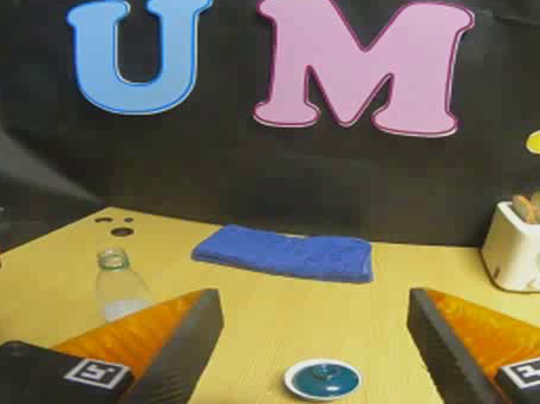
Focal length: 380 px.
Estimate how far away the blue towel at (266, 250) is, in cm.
79.1
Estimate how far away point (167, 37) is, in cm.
64.3
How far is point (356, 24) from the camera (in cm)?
62.0
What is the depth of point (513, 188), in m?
0.718
